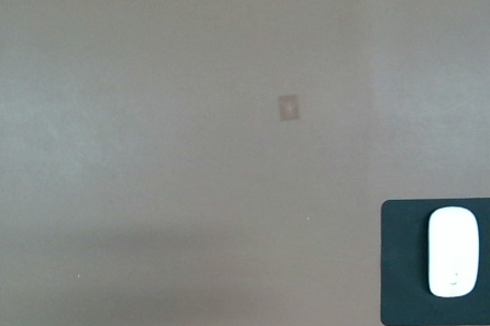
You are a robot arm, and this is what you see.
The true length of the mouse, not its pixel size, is 4.4 inches.
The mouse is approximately 2.3 inches in width.
